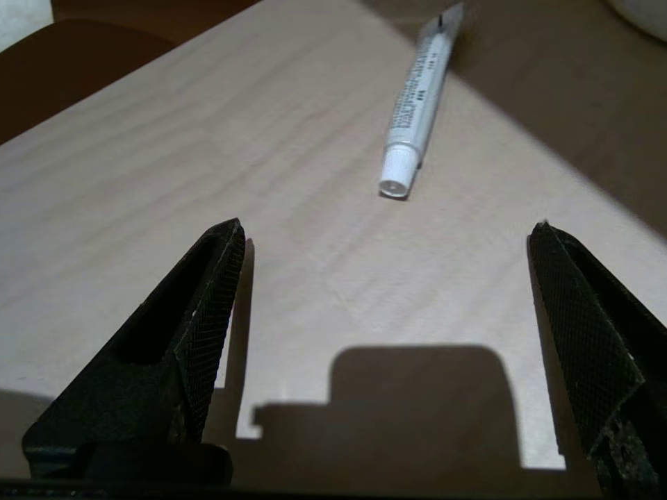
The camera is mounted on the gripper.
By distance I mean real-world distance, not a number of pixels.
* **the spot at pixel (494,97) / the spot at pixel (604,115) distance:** 38 mm
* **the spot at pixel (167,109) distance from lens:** 172 mm
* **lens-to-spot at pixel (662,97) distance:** 152 mm
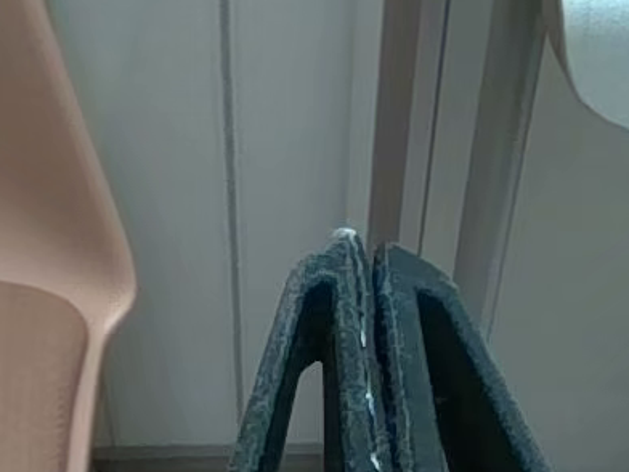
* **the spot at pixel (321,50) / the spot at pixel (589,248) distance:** 254 mm
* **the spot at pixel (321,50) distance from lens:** 754 mm
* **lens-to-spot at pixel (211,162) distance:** 826 mm
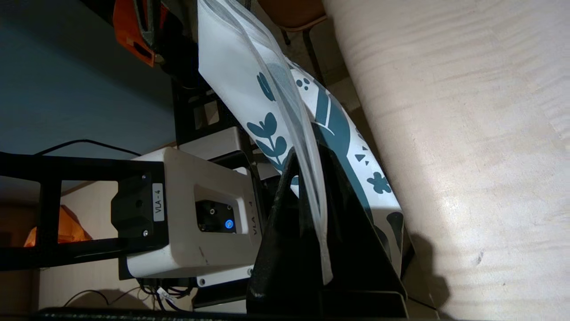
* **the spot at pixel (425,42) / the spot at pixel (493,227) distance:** 184 mm
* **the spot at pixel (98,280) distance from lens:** 1397 mm
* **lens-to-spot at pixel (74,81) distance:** 852 mm
